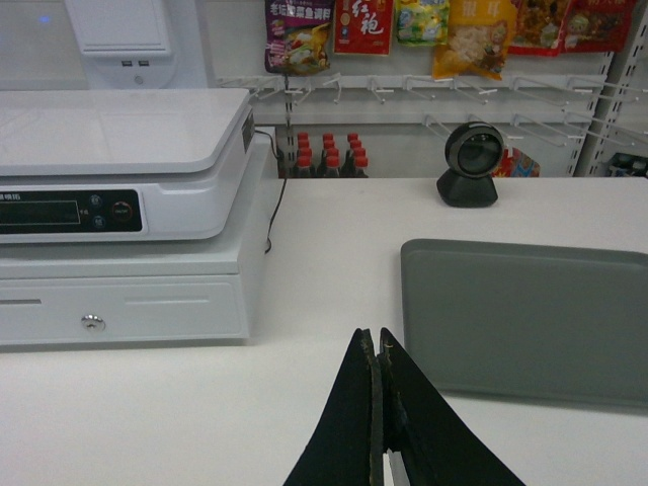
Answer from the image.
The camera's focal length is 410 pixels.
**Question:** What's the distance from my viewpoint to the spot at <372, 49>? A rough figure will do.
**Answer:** The spot at <372, 49> sits about 103 centimetres away.

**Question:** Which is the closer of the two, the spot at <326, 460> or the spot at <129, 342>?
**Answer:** Closer: the spot at <326, 460>

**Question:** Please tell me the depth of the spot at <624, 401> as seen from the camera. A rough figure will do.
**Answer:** 36 centimetres, roughly.

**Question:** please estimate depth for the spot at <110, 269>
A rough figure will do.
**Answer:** Looks like 35 centimetres.

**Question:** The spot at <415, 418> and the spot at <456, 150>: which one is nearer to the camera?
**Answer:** Should be the spot at <415, 418>.

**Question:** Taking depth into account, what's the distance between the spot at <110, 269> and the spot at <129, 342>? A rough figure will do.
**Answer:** I'd say 10 centimetres.

